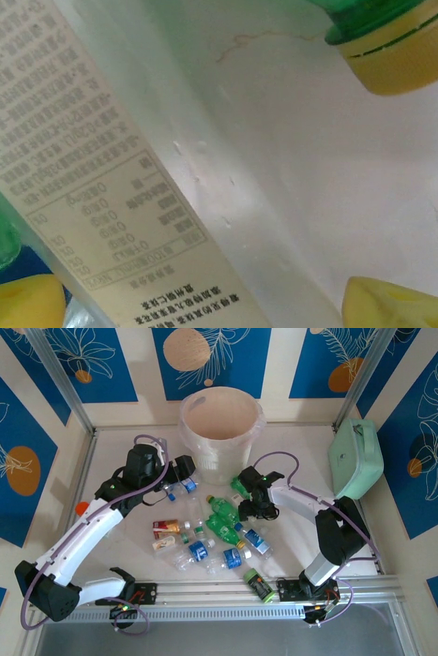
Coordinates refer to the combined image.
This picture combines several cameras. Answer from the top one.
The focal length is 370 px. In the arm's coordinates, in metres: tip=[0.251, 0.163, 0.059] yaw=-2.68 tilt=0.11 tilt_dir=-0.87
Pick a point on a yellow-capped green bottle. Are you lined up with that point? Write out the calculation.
Yellow-capped green bottle: pixel (407, 22)
Where the gripper would land: (204, 293)
Error right in the picture ~ 0.040 m
Error up in the picture ~ 0.065 m
Picture right, in the arm's axes = (cos(yaw), sin(yaw)) = (cos(-2.68), sin(-2.68)) = (-0.895, -0.445)
Picture up, in the arm's axes = (-sin(yaw), cos(yaw)) = (0.445, -0.895)
Move = error right * picture right + error up * picture up = 0.040 * (-0.895, -0.445) + 0.065 * (0.445, -0.895) = (-0.007, -0.076) m
New position = tip + move = (0.251, 0.163) + (-0.007, -0.076) = (0.244, 0.087) m
Distance to move = sqrt((-0.007)**2 + (-0.076)**2) = 0.076 m
Lined up (within 0.02 m)? 0.076 >= 0.02, so no
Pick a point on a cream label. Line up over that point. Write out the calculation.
Cream label: pixel (88, 171)
Where the gripper would land: (204, 293)
Error right in the picture ~ -0.021 m
Error up in the picture ~ 0.038 m
Picture right, in the arm's axes = (cos(yaw), sin(yaw)) = (cos(-2.68), sin(-2.68)) = (-0.895, -0.445)
Picture up, in the arm's axes = (-sin(yaw), cos(yaw)) = (0.445, -0.895)
Move = error right * picture right + error up * picture up = -0.021 * (-0.895, -0.445) + 0.038 * (0.445, -0.895) = (0.036, -0.025) m
New position = tip + move = (0.251, 0.163) + (0.036, -0.025) = (0.287, 0.138) m
Distance to move = sqrt(0.036**2 + (-0.025)**2) = 0.044 m
Lined up already (within 0.02 m)? 0.044 >= 0.02, so no
